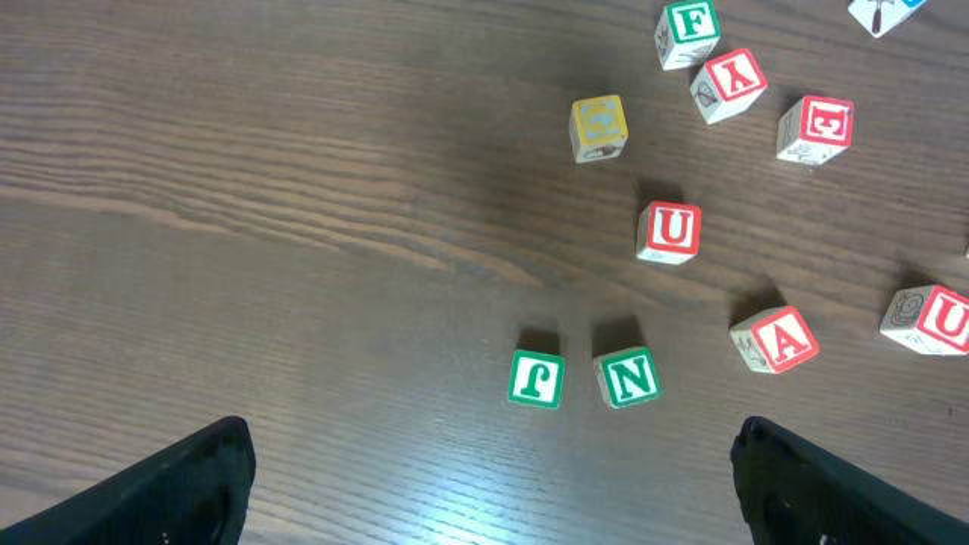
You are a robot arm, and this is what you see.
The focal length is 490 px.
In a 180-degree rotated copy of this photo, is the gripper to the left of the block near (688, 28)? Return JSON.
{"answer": "no"}
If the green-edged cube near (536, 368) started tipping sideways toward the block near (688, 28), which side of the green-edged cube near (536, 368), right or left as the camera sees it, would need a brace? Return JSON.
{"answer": "right"}
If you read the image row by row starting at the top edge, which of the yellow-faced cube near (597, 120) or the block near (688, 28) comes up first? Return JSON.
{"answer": "the block"}
